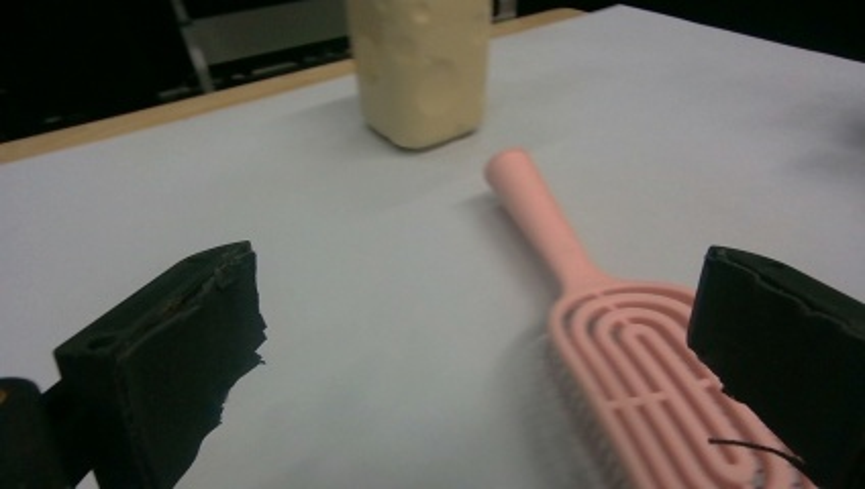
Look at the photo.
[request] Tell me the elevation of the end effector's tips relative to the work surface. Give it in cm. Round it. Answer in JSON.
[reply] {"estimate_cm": 9}
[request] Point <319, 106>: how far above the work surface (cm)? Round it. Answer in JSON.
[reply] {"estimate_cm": 0}
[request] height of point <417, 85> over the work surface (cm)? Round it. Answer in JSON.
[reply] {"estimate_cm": 5}
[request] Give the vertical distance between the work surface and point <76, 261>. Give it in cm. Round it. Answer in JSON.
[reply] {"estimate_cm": 0}
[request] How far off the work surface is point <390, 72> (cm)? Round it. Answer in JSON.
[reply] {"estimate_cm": 6}
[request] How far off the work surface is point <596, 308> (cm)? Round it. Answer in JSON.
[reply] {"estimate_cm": 3}
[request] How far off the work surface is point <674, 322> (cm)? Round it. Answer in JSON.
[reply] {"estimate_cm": 3}
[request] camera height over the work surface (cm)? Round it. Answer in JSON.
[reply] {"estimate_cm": 18}
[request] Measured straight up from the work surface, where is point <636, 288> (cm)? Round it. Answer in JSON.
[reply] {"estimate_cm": 3}
